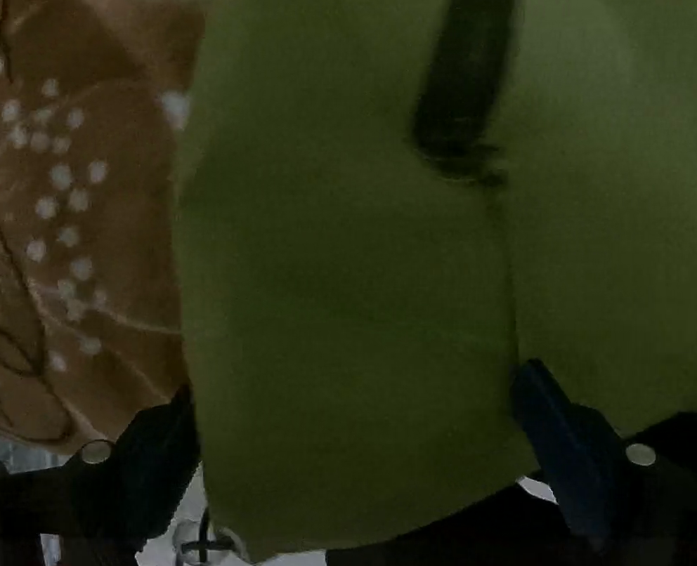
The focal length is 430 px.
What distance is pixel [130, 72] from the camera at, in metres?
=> Looks like 0.093 m.
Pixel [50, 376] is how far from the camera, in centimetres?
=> I'd say 10.5 cm.
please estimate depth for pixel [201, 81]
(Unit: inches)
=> It's about 3.3 in away.
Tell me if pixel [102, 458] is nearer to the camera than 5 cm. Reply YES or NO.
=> NO
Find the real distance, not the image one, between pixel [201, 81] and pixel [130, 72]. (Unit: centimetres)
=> I get 2.9 cm.
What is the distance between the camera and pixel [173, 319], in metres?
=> 0.106 m.
